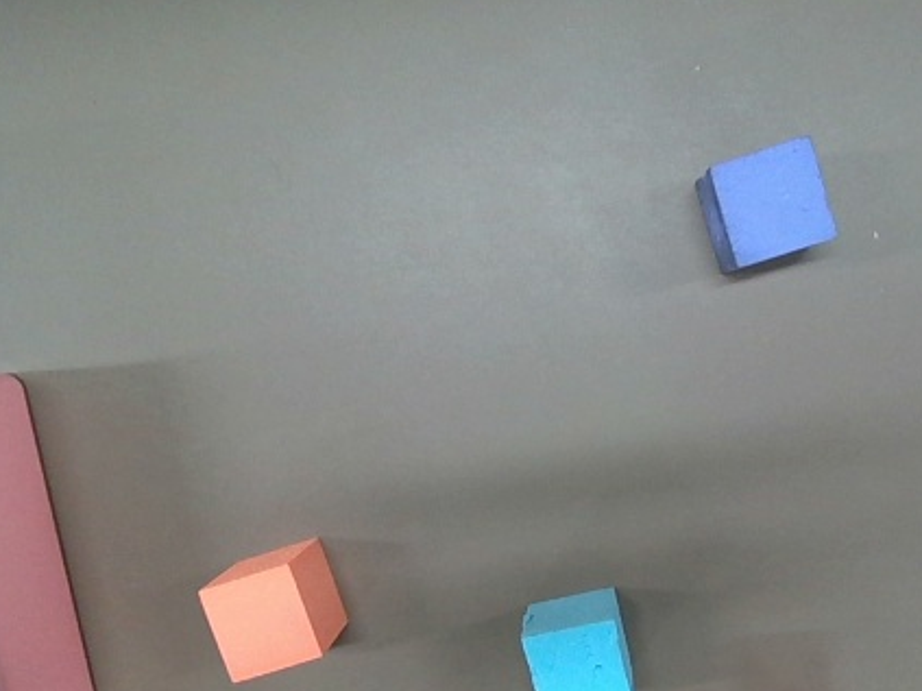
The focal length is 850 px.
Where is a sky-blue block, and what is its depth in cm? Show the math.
Location: (574, 635)
Edge pixels: (531, 667), (627, 647)
Size in pixels = sqrt((627 - 531)**2 + (667 - 647)**2) = 98 px
Real size ~ 5.9 cm
Depth = focal length * real size / size in pixels = 850 * 5.9 / 98 = 51.2 cm
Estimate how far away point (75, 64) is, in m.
0.521
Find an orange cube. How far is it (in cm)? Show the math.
Location: (273, 609)
Edge pixels: (213, 632), (337, 590)
Size in pixels = sqrt((337 - 213)**2 + (632 - 590)**2) = 131 px
Real size ~ 7.9 cm
Depth = focal length * real size / size in pixels = 850 * 7.9 / 131 = 51.3 cm
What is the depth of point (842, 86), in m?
0.517
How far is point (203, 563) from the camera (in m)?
0.567
